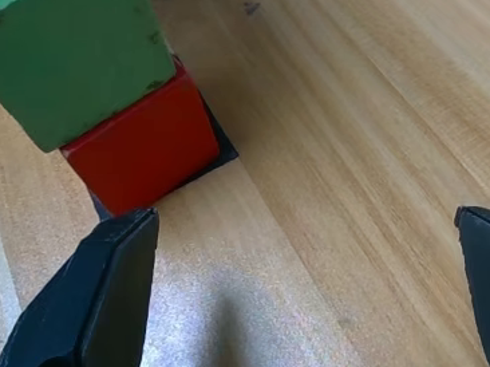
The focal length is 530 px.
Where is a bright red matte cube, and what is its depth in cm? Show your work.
Position in the image: (146, 146)
Edges: (93, 192), (204, 101)
Size in the image = sqrt((204 - 93)**2 + (192 - 101)**2) = 144 px
Real size ~ 4.1 cm
Distance = focal length * real size / size in the image = 530 * 4.1 / 144 = 15.1 cm
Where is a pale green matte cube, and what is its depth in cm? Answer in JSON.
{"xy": [66, 60], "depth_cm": 12.0}
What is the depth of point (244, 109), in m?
0.184
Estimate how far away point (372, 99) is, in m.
0.179
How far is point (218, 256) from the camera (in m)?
0.157
